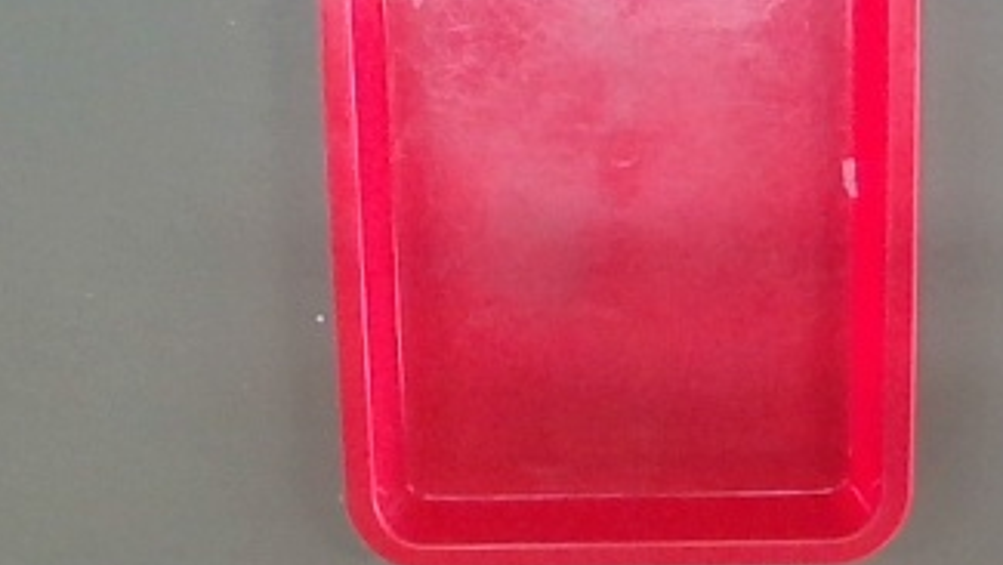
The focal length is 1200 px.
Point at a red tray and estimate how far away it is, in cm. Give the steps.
Location: (621, 69)
Edges: (335, 207), (915, 200)
Apparent size = √((915 - 335)² + (207 - 200)²) = 580 px
Physical size ≈ 26.4 cm
Distance from the camera = focal length · physical size / apparent size = 1200 · 26.4 / 580 = 54.6 cm
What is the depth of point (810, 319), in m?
0.575
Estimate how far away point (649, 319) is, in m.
0.575
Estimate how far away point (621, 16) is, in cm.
55.8
